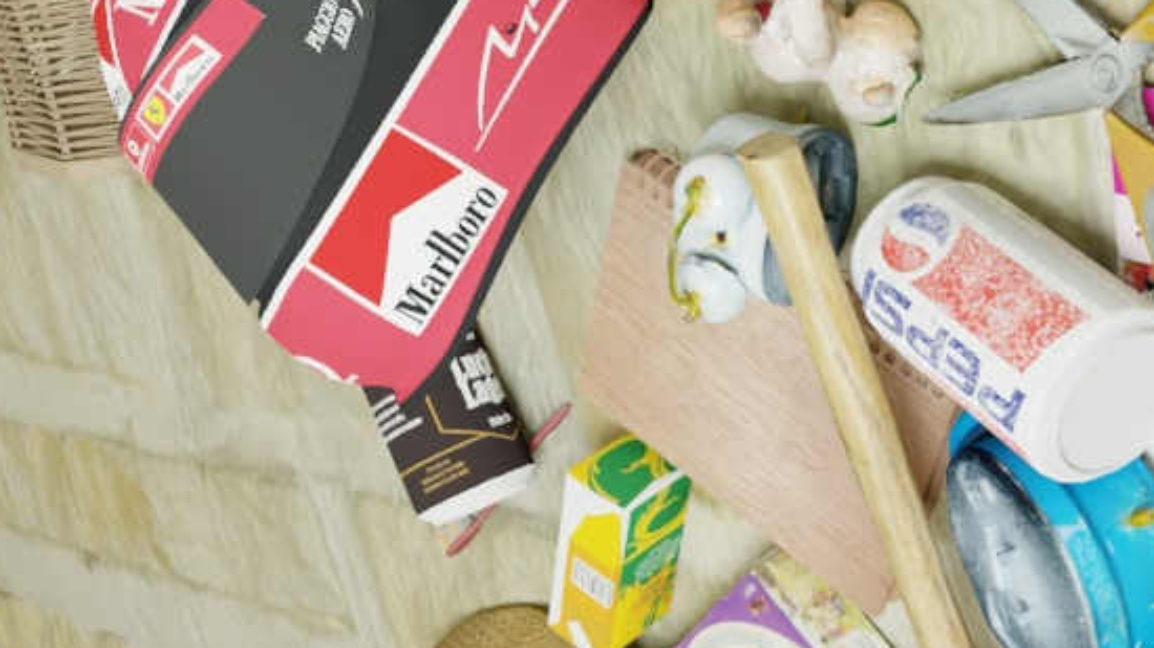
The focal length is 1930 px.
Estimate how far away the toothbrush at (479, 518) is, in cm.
113.8
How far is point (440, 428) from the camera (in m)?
1.053
